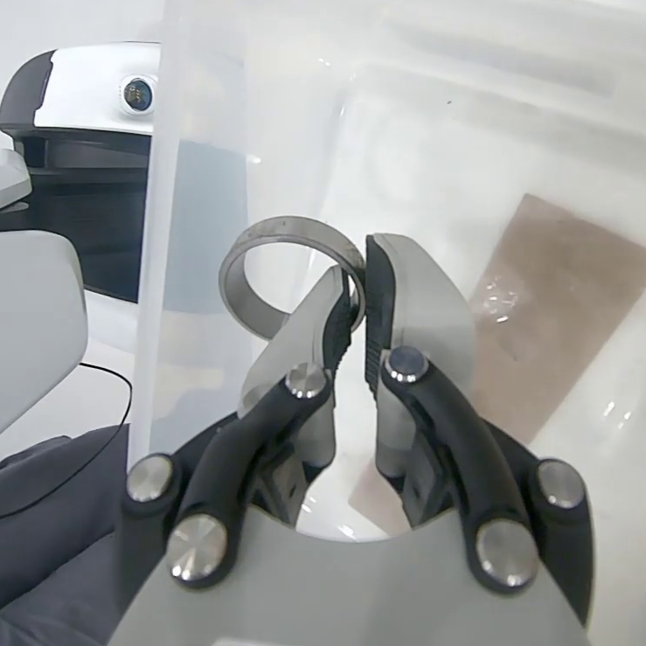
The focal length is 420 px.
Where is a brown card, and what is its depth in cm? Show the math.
Position in the image: (562, 314)
Edge pixels: (482, 275), (598, 352)
Size in the image = √((598 − 482)² + (352 − 275)²) = 139 px
True size ≈ 6.0 cm
Depth = focal length × true size ÷ size in the image = 420 × 6.0 ÷ 139 = 18.1 cm
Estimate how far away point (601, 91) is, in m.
0.160
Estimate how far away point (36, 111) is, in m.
0.777
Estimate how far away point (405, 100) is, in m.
0.193
